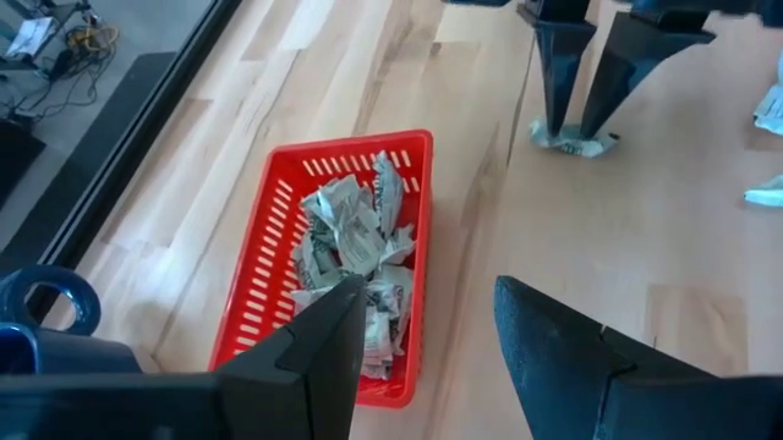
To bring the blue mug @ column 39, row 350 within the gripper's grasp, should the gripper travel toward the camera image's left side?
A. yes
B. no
A

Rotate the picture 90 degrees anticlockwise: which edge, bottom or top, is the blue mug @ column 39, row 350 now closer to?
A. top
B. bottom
B

